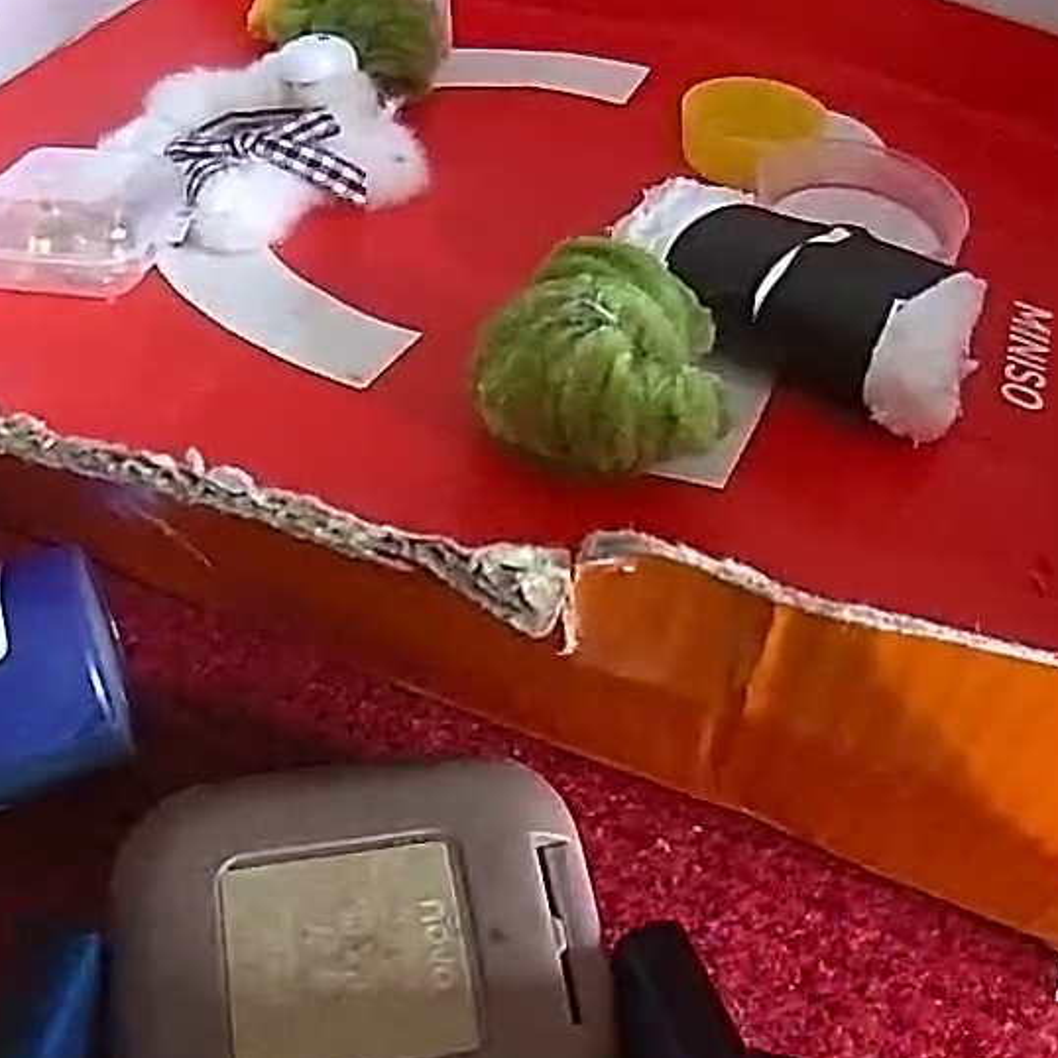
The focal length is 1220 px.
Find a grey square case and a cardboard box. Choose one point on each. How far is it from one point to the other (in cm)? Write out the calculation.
Grey square case: pixel (364, 1001), depth ≈ 10.5 cm
Cardboard box: pixel (856, 726), depth ≈ 9.4 cm
Gap across the image ≈ 4.7 cm
Depth gap = 10.5 - 9.4 = 1.1 cm
Straight-line distance = √(gap across the image² + depth gap²) = √(4.7² + 1.1²) = 4.8 cm
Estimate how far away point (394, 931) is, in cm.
10.8
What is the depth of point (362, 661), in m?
0.15
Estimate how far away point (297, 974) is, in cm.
10.6
